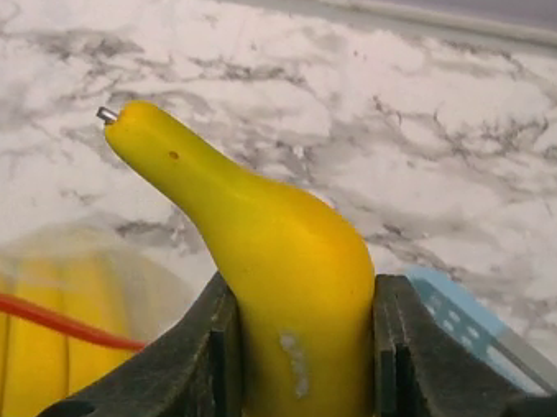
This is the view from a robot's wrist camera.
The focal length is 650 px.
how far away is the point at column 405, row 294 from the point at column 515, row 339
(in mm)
266 millimeters
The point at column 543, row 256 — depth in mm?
472 millimeters
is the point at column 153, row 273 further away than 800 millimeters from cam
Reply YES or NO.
NO
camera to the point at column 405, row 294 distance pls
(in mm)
124 millimeters
